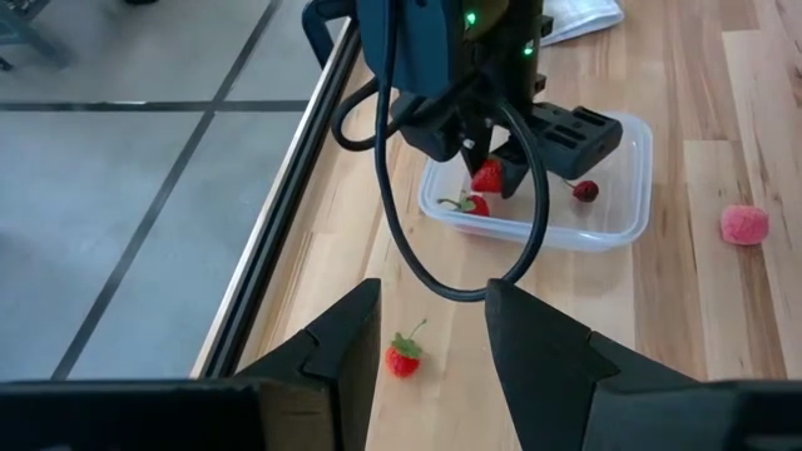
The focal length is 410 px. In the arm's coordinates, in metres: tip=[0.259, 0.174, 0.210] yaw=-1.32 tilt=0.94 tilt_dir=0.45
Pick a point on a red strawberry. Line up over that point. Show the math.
Red strawberry: pixel (489, 177)
Spot straight below the gripper: (499, 414)
Gap right in the image ≈ 0.017 m, ignoring height (the point only appears left of the landing spot because of the viewpoint)
Gap up in the image ≈ 0.182 m
Image right, in the arm's axes = (cos(yaw), sin(yaw)) = (cos(-1.32), sin(-1.32)) = (0.248, -0.969)
Image up, in the arm's axes = (-sin(yaw), cos(yaw)) = (0.969, 0.248)
Move = gap right * image right + gap up * image up = 0.017 * (0.248, -0.969) + 0.182 * (0.969, 0.248) = (0.181, 0.029) m
New position = tip + move = (0.259, 0.174) + (0.181, 0.029) = (0.440, 0.203) m
Distance to move = sqrt(0.181^2 + 0.029^2) = 0.183 m
Already lined up (within 0.02 m)? 0.183 >= 0.02, so no
